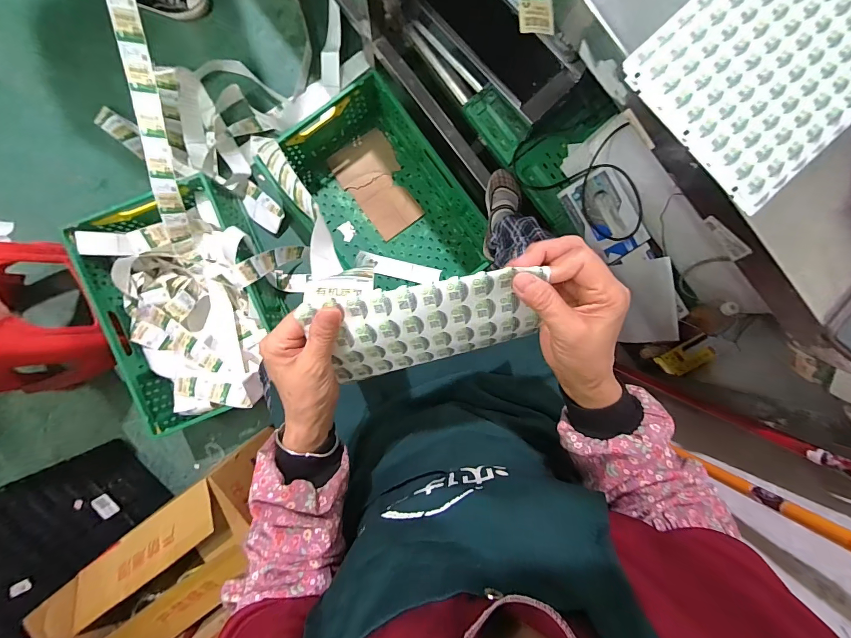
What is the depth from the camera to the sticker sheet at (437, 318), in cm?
30.9
